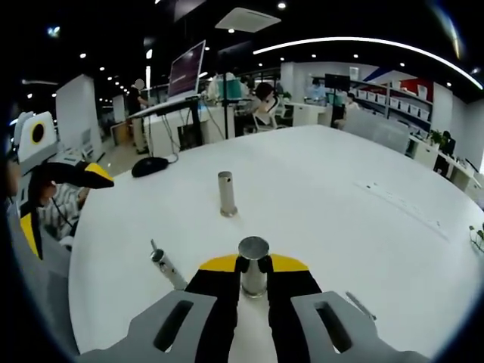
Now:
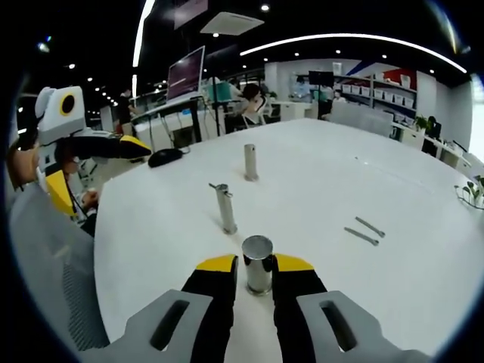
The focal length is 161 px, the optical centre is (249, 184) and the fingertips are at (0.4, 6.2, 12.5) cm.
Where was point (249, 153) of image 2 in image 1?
[224, 184]
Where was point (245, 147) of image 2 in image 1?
[220, 177]
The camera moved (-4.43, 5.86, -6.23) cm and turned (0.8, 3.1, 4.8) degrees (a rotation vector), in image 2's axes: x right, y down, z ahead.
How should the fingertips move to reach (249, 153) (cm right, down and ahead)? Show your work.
Same point in image 1: (224, 184)
Lens distortion: small
Corrected for the turn = (224, 184) rotated by (-0.8, -3.1, -4.8) degrees = (215, 189)
Shift in y = 189 - 153 = 36 px
Pixels from centre = 189 - 184 = 5 px
Depth = (focal length * move down - pixels from centre * move ahead) / shift = (161 * 5.86 - 5 * (-6.23)) / 36 = (943.46 - (-31.15)) / 36 = 974.61 / 36 = 27.1 cm
Right of the camera: about -0.1 cm
Down from the camera: about -5.4 cm
From the fingertips = (right, down, depth) - fingertips = (-0.1, -5.4, 27.1) - (0.4, 6.2, 12.5) = (-0.5, -11.6, 14.6) cm
Is that point where the fingertips would close? no
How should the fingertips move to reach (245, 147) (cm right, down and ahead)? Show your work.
Same point in image 1: (220, 177)
Lens distortion: small
Corrected for the turn = (220, 177) rotated by (-0.8, -3.1, -4.8) degrees = (211, 182)
Shift in y = 182 - 147 = 35 px
Pixels from centre = 182 - 184 = -2 px
Depth = (focal length * move down - pixels from centre * move ahead) / shift = (161 * 5.86 - (-2) * (-6.23)) / 35 = (943.46 - 12.46) / 35 = 931 / 35 = 26.6 cm
Right of the camera: about -0.8 cm
Down from the camera: about -6.3 cm
From the fingertips = (right, down, depth) - fingertips = (-0.8, -6.3, 26.6) - (0.4, 6.2, 12.5) = (-1.2, -12.5, 14.1) cm
Is that point where the fingertips would close? no
